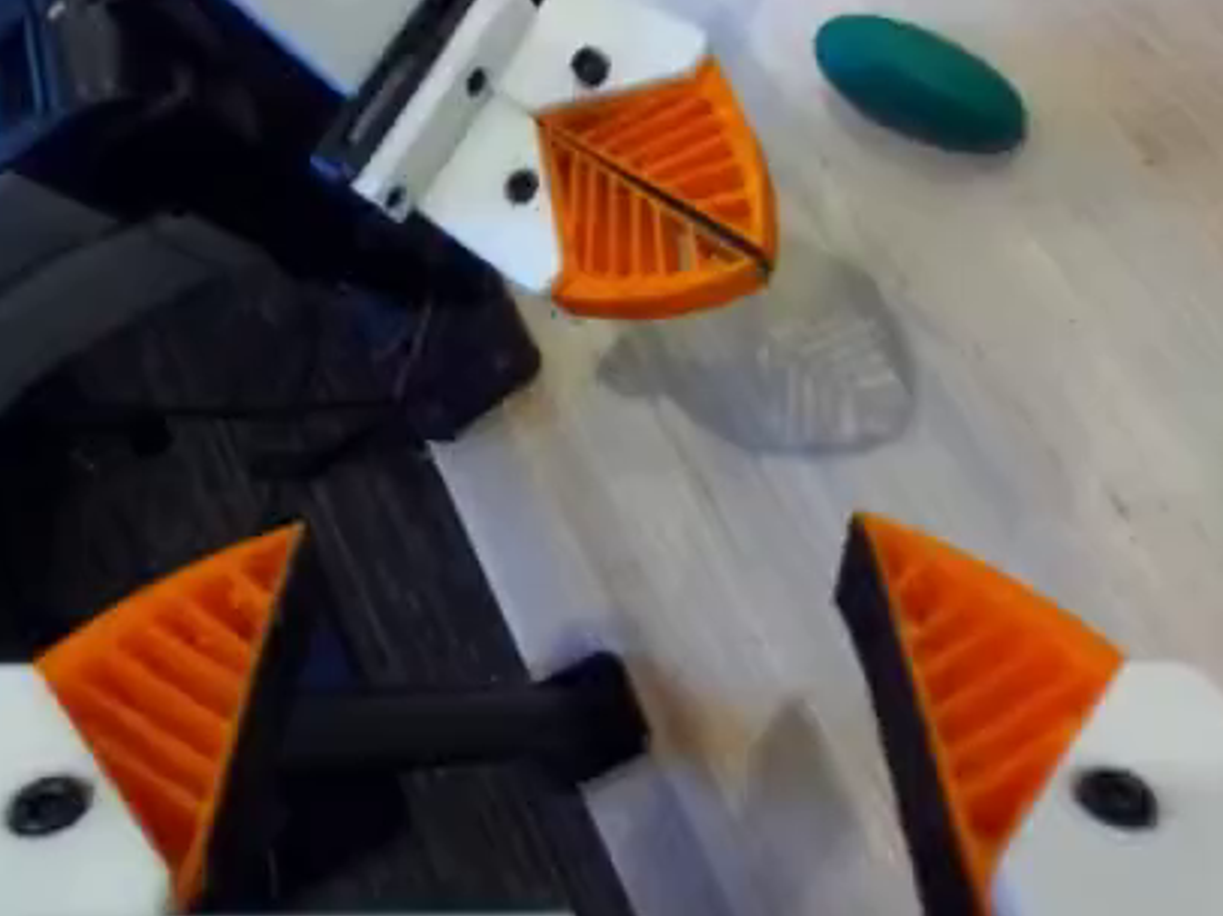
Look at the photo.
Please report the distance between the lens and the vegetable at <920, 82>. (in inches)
Roughly 16.4 inches
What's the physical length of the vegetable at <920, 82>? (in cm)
Roughly 9.3 centimeters
